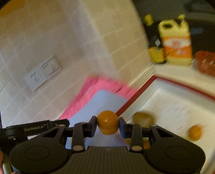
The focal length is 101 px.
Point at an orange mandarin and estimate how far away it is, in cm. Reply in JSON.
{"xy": [107, 122], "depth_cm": 11.9}
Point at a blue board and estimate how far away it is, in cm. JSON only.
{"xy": [103, 100], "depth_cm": 43.1}
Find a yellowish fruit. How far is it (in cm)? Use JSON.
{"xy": [143, 118], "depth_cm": 23.7}
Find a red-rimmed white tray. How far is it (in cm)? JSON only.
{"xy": [174, 107], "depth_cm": 25.5}
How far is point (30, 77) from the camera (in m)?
0.336
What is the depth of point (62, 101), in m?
0.458
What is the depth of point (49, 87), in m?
0.401
